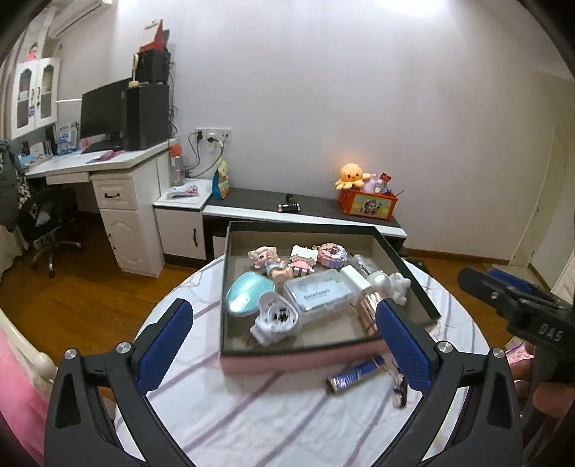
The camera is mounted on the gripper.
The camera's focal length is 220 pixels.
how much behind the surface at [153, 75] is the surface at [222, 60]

17.9 cm.

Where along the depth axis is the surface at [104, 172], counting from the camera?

79.8 cm.

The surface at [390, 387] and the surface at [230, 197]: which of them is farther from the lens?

The surface at [230, 197].

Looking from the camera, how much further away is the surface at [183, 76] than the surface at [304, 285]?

70.8 cm.

